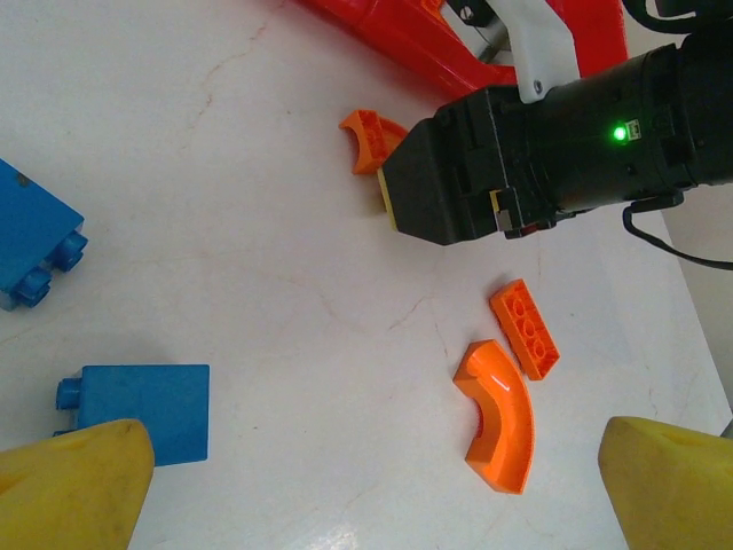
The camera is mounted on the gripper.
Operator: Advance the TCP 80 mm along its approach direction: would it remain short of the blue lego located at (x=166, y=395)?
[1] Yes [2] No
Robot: 2
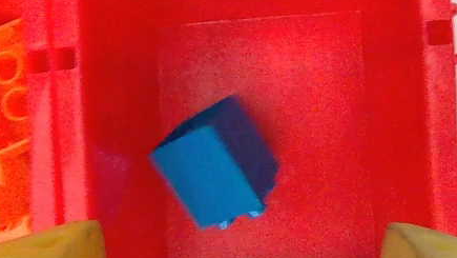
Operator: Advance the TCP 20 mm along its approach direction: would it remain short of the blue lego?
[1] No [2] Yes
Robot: 2
